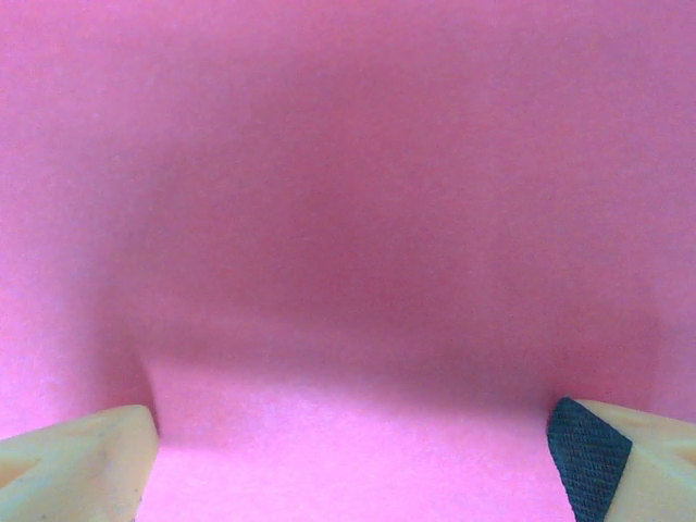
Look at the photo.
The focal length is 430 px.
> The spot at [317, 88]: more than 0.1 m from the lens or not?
no
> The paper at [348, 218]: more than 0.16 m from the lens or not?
no
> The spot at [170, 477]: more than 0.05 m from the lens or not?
yes
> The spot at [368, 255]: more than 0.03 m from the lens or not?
yes
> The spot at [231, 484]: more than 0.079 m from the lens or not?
yes
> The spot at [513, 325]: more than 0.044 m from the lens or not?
yes
